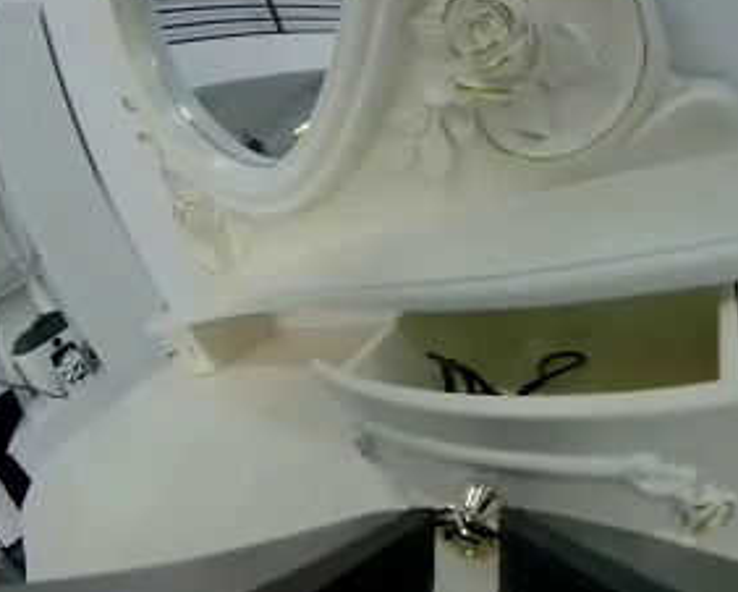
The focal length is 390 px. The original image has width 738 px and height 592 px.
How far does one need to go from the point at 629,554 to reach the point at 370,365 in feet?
0.40

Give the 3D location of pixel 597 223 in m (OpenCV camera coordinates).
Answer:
(0.087, -0.029, 0.134)

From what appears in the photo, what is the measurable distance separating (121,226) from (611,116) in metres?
1.31

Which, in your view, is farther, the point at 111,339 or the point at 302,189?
the point at 111,339

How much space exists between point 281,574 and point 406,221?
274mm

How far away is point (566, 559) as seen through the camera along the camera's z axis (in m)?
0.07

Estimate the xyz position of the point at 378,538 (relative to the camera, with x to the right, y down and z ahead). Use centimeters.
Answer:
(0.0, 5.8, 8.7)

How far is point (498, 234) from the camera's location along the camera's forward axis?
0.18 metres

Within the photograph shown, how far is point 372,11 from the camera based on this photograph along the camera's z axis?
0.766 feet

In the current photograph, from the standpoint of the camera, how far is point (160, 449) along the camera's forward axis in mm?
385

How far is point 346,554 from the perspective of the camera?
0.08 metres

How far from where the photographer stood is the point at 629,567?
5.8cm

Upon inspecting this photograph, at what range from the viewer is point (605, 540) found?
0.234 ft

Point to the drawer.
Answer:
(584, 423)

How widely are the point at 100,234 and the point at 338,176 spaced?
1.09 m

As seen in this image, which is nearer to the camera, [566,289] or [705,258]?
[705,258]

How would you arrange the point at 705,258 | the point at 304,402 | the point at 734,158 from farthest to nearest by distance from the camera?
the point at 304,402, the point at 734,158, the point at 705,258

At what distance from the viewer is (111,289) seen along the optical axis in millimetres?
1120
